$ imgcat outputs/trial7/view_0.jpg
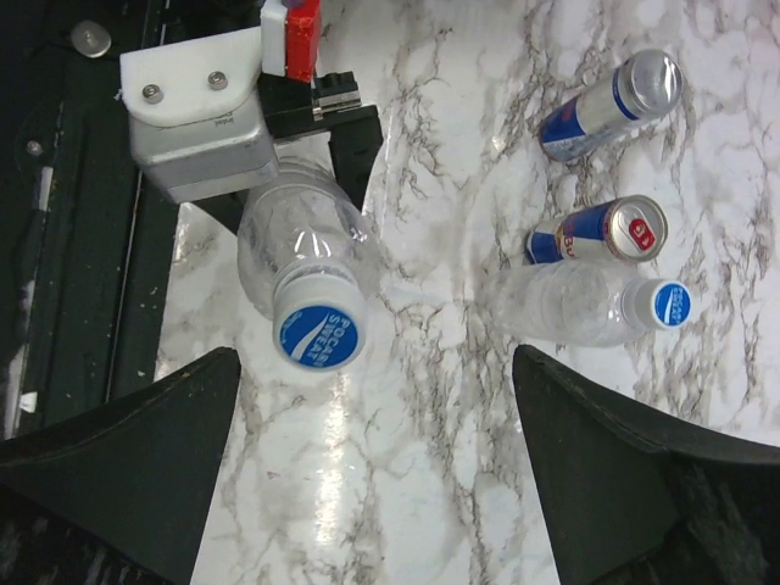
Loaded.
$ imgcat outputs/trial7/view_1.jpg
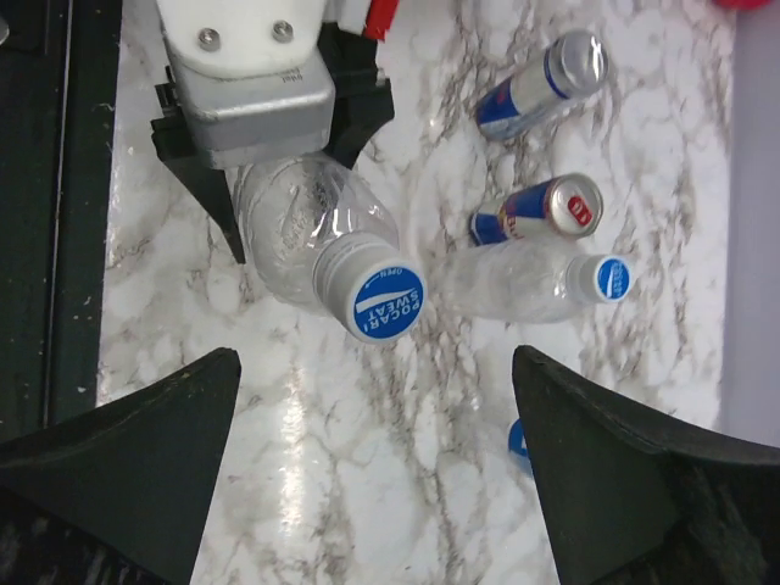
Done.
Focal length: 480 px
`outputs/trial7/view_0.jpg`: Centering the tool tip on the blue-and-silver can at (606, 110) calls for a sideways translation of eighteen centimetres right.
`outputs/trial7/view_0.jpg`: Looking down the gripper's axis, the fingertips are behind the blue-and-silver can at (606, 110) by twenty-eight centimetres.
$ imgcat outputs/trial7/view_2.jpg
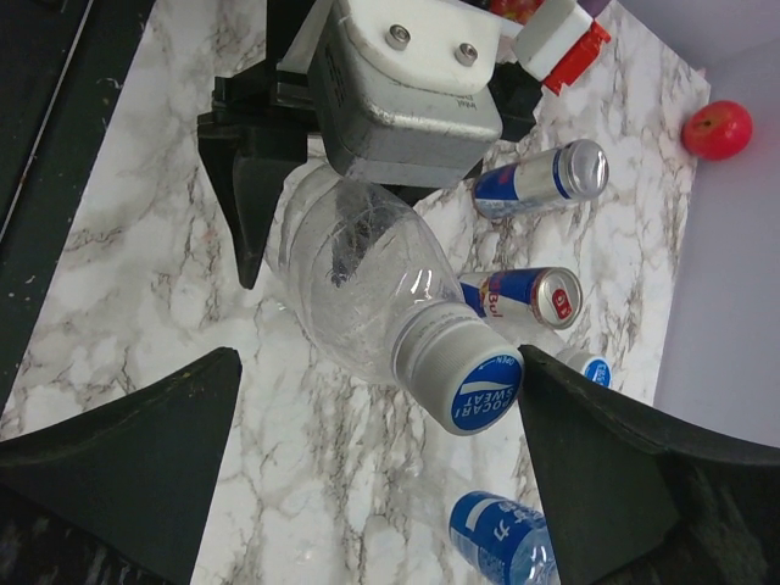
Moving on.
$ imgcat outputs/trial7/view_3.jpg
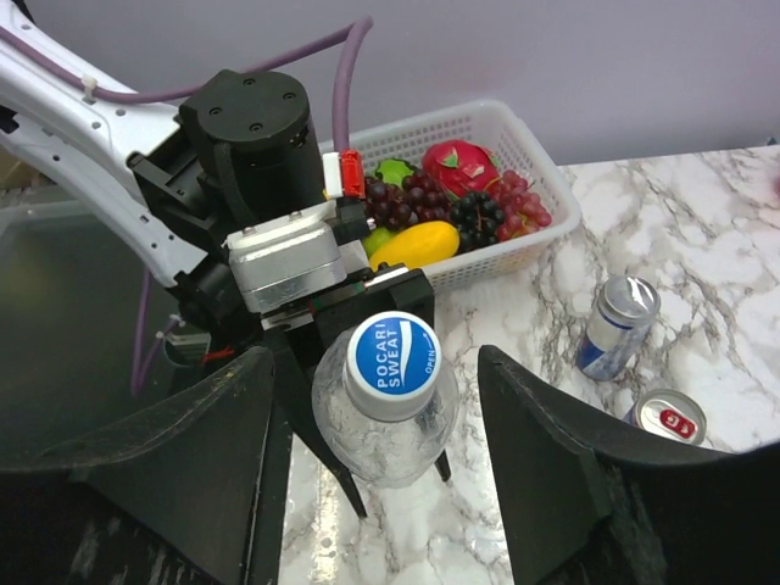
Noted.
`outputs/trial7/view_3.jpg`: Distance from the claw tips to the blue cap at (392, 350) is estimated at one centimetre.
